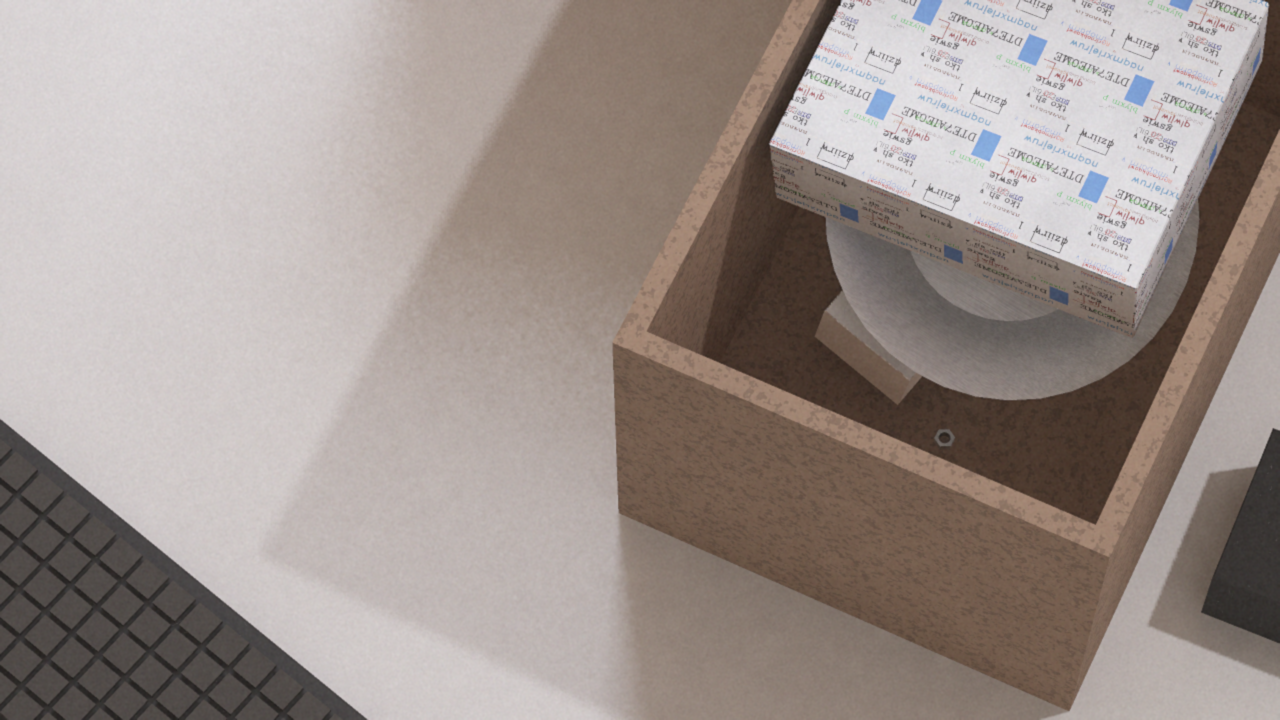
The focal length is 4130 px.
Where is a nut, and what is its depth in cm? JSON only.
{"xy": [948, 435], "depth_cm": 220.6}
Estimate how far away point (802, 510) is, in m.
2.072
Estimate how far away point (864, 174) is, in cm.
203.4
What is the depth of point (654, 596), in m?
2.176
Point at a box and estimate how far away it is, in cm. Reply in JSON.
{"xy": [1023, 135], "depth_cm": 203.5}
